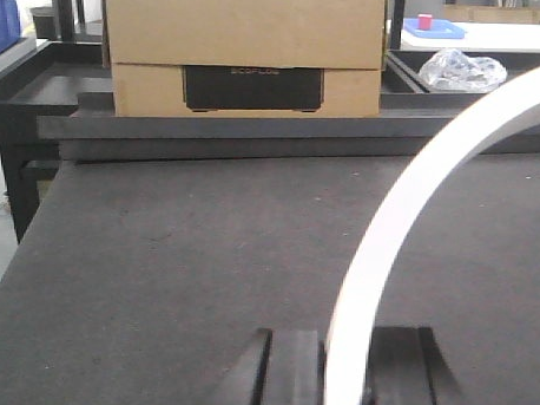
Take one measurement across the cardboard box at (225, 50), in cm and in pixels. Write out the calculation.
Real span ≈ 46.2 cm
Endpoints: (109, 47), (381, 56)
Span in the image = √((381 - 109)² + (56 - 47)²) = 272 px
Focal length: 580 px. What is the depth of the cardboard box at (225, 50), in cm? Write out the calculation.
Distance = focal length · real span / span in the image = 580 · 46.2 / 272 = 98.5 cm
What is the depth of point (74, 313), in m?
0.66
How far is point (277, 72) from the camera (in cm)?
103.0
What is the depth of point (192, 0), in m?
0.96
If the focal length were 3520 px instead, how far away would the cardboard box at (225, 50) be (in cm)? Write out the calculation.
Distance = focal length · real span / span in the image = 3520 · 46.2 / 272 = 597.9 cm
